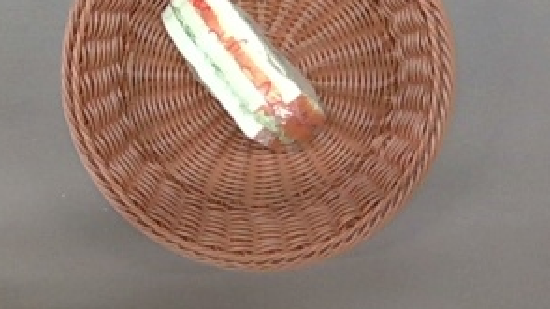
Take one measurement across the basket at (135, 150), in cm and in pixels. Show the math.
Real span ≈ 29.0 cm
Opposite edges: (69, 123), (446, 19)
Apparent span = √((446 - 69)² + (123 - 19)²) = 391 px
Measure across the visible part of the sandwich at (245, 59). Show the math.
Real span ≈ 5.2 cm
Opposite edges: (210, 93), (266, 40)
Apparent span = √((266 - 210)² + (93 - 40)²) = 77 px
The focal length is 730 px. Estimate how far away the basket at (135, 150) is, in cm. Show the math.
Distance = focal length × real span / apparent span = 730 × 29.0 / 391 = 54.1 cm
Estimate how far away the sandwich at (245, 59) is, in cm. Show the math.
Distance = focal length × real span / apparent span = 730 × 5.2 / 77 = 49.3 cm
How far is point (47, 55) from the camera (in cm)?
58.9
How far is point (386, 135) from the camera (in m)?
0.582
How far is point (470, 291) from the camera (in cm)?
64.0
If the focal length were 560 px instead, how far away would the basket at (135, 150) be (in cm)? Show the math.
Distance = focal length × real span / apparent span = 560 × 29.0 / 391 = 41.5 cm
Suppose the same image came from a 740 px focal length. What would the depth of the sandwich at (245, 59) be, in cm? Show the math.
Distance = focal length × real span / apparent span = 740 × 5.2 / 77 = 50.0 cm
